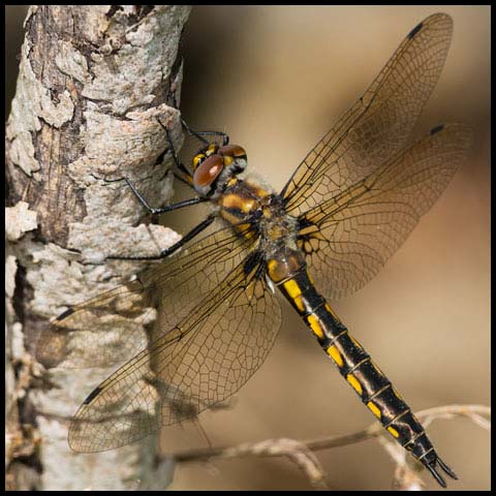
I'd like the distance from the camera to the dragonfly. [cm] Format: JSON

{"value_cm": 9.9}

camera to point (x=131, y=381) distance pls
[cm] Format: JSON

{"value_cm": 8.9}

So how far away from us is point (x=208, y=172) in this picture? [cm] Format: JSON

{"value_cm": 9.5}

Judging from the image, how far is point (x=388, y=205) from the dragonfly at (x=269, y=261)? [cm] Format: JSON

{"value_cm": 1.4}

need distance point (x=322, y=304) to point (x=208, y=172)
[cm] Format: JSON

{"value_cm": 1.9}

